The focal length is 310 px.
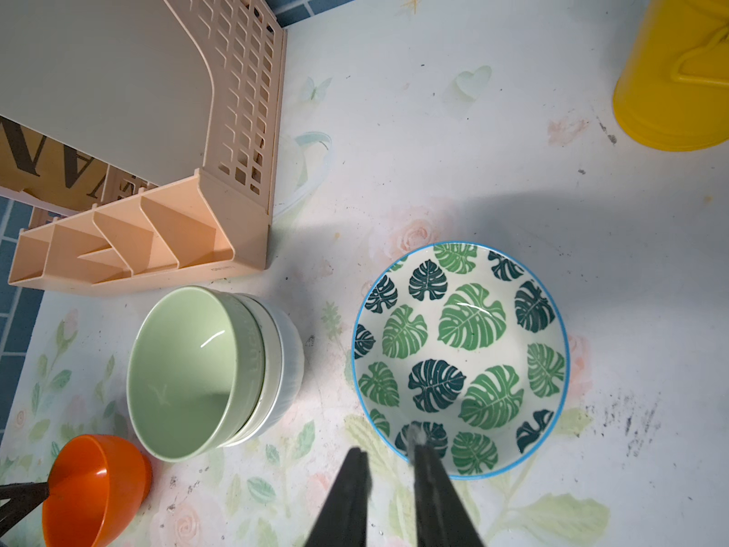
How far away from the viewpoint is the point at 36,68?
10.03 inches

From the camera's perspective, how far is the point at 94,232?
40.7cm

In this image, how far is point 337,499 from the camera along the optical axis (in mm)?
70

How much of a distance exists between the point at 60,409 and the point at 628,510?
684 millimetres

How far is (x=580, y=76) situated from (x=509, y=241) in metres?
0.152

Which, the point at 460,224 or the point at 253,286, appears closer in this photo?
the point at 460,224

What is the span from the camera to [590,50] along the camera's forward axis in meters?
0.266

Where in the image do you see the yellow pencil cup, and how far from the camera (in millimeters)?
(708, 72), 166 millimeters

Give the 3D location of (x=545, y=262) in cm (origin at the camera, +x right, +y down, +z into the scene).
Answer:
(14.8, -0.8, 24.2)

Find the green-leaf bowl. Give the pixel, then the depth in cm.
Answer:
(460,354), 21.7 cm

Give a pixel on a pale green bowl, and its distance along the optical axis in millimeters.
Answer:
(182, 368), 274 millimeters

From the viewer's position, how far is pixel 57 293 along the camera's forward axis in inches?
21.72

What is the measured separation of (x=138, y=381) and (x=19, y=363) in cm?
56.6

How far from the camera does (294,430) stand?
300mm

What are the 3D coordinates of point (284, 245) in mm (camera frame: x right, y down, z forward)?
(-91, -30, 361)

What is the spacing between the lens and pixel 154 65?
30.8 centimetres

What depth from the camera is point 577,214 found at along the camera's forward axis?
9.41 inches

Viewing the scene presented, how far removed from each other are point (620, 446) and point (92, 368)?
0.626 m

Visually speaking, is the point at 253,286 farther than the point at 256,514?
Yes

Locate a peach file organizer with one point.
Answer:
(153,237)

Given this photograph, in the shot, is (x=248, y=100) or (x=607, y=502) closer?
(x=607, y=502)
